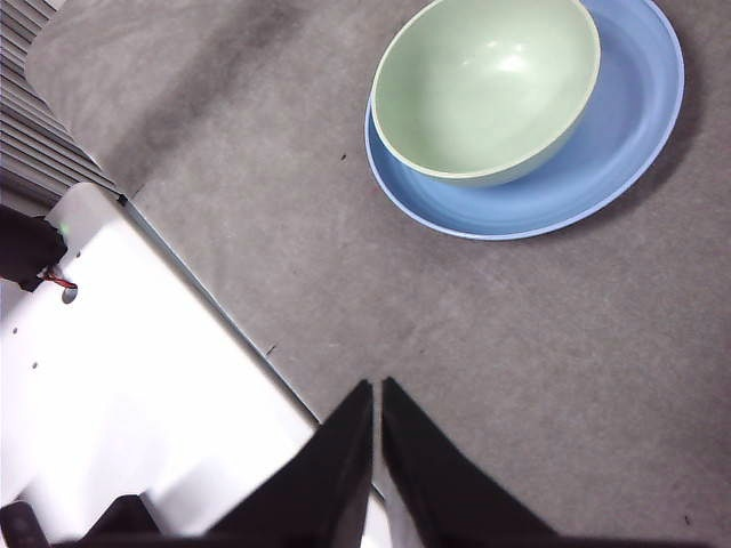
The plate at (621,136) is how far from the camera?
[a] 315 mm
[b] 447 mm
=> [a] 315 mm
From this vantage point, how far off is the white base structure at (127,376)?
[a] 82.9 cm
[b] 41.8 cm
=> [b] 41.8 cm
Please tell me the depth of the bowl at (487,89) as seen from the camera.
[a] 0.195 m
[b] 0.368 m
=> [b] 0.368 m
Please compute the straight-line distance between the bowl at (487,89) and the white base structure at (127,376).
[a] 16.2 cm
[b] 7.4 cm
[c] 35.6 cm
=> [c] 35.6 cm
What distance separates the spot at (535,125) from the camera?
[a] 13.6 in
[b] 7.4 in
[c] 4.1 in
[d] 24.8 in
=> [a] 13.6 in
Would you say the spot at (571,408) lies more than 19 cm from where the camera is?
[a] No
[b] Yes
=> [b] Yes
